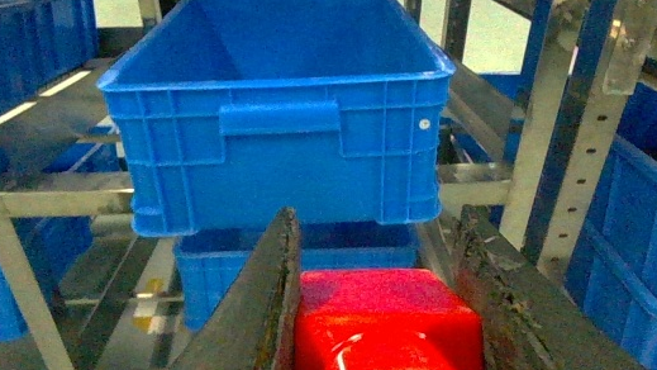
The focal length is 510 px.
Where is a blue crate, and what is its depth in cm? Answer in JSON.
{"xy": [262, 100], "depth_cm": 44.9}
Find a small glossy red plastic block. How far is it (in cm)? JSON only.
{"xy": [382, 335], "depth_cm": 7.5}
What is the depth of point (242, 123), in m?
0.44
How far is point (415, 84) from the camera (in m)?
0.46
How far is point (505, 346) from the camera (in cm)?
7.1
